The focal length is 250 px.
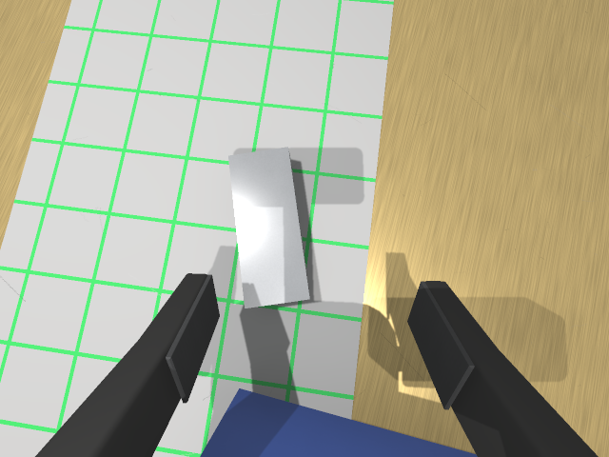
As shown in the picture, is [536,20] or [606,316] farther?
[536,20]

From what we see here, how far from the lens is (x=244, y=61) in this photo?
0.527ft

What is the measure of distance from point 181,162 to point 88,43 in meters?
0.105

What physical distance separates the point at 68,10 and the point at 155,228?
162 millimetres

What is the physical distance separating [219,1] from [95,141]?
120mm

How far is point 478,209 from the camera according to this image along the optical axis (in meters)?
0.145

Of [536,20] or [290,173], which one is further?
[536,20]

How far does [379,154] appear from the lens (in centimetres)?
15.1

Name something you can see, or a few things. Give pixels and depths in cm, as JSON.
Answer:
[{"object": "block", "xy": [267, 228], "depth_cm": 12.9}]

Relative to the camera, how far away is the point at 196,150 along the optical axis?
0.154m

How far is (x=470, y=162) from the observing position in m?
0.149

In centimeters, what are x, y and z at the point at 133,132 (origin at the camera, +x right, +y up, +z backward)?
(-10.5, 5.9, -15.6)

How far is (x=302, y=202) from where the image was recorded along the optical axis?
0.148 meters

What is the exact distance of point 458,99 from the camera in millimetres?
154

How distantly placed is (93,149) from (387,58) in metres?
0.189

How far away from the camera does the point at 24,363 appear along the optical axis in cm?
14.0

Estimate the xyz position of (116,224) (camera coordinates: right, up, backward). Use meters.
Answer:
(-0.110, 0.003, -0.149)
